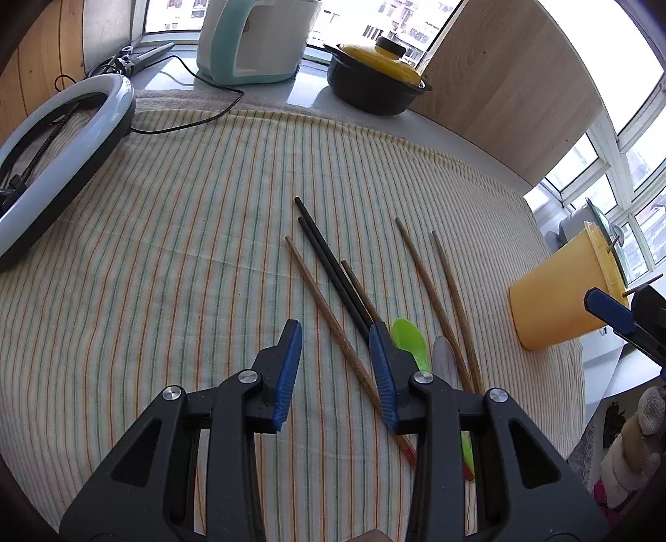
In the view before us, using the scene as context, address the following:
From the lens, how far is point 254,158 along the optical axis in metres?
0.22

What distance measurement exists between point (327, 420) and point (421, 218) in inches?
8.38

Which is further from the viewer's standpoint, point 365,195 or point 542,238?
point 542,238

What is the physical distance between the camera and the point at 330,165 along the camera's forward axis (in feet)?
0.80

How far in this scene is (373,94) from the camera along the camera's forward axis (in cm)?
31.9

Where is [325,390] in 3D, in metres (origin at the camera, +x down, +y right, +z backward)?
(0.078, -0.005, -0.148)

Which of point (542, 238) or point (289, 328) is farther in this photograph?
point (542, 238)

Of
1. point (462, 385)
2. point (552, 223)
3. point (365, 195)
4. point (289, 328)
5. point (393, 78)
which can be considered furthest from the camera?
point (552, 223)

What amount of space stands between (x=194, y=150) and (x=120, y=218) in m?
0.09

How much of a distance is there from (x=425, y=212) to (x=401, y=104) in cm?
21.1

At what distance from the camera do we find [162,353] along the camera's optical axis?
0.395 feet

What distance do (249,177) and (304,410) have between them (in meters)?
0.18

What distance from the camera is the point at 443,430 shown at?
0.173 ft

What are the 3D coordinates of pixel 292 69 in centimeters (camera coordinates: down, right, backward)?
(-29.7, -6.3, -30.2)

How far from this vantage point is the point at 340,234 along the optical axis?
0.687 ft

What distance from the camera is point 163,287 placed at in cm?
13.7

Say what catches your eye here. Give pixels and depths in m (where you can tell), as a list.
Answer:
- green spoon [410, 340]: 0.178 m
- striped cloth [166, 249]: 0.149 m
- mint cooker [249, 37]
- ring light [50, 138]
- leaning wooden board [512, 96]: 0.373 m
- clear spoon [443, 355]

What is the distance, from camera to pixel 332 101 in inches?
13.16
